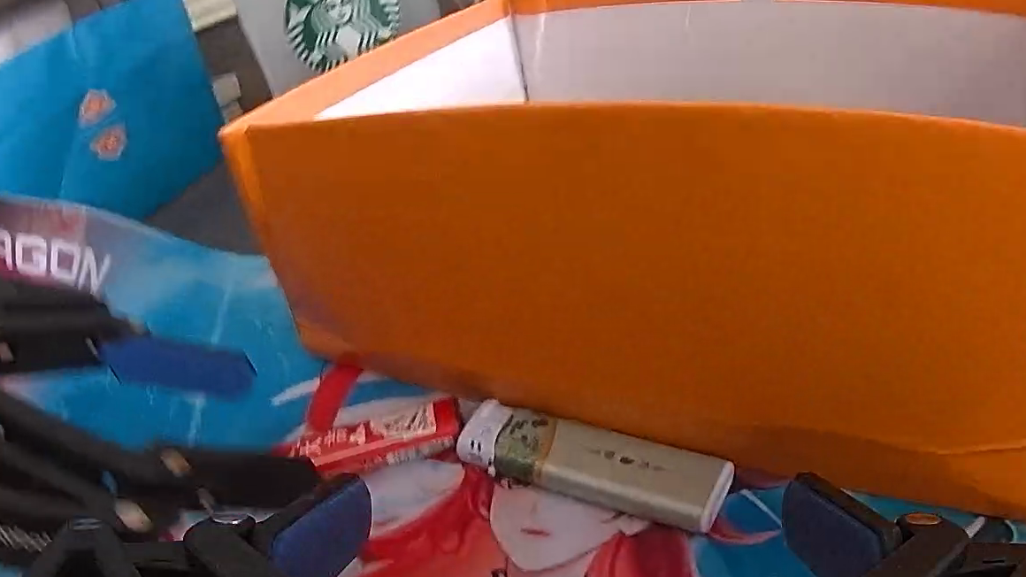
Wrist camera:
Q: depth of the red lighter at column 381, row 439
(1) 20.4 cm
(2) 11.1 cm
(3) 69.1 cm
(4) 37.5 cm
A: 1
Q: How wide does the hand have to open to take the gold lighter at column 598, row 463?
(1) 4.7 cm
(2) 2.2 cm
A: 2
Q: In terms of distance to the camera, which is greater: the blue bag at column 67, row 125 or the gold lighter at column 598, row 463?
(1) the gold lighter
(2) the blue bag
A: 2
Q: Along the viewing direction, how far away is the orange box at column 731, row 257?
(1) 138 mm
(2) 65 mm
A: 1
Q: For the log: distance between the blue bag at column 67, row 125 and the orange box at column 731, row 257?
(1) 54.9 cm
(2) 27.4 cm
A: 1
